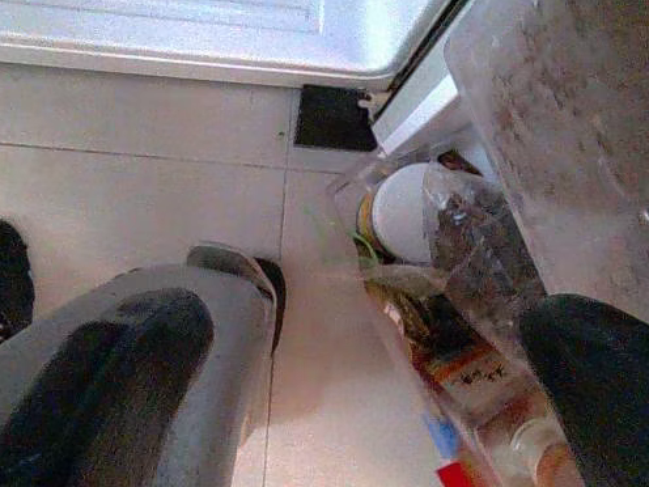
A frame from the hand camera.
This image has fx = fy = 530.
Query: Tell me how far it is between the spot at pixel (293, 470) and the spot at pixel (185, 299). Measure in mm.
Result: 567 millimetres
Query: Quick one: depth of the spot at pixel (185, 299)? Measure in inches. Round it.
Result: 4 inches
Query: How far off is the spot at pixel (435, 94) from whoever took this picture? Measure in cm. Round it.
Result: 36 centimetres
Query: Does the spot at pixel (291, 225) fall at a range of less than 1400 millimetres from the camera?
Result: Yes
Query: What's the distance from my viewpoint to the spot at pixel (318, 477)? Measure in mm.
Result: 612 millimetres
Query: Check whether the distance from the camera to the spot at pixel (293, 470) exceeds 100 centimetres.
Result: No
